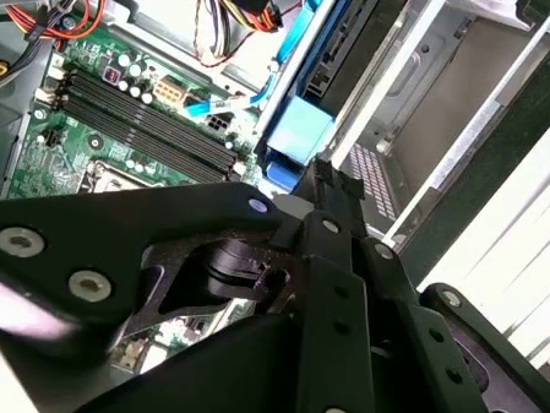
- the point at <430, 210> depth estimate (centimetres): 21.7
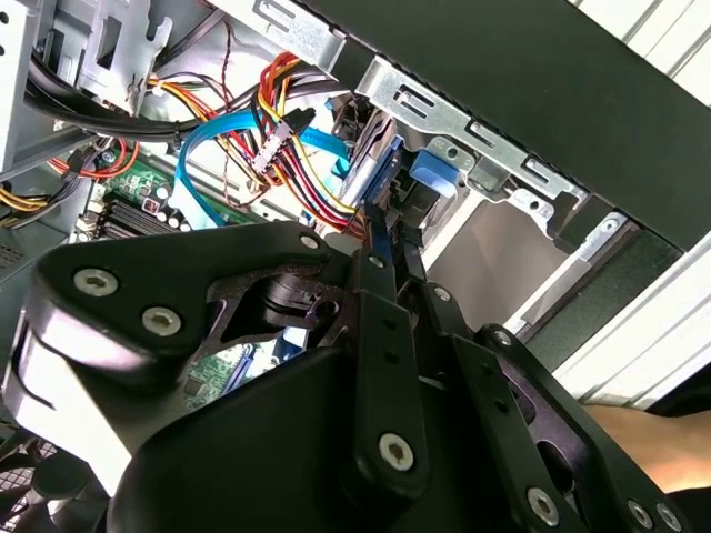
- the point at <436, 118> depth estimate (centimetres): 13.5
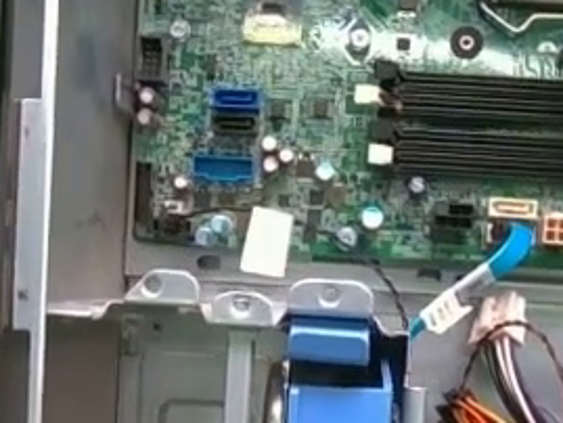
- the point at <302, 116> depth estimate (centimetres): 31.8
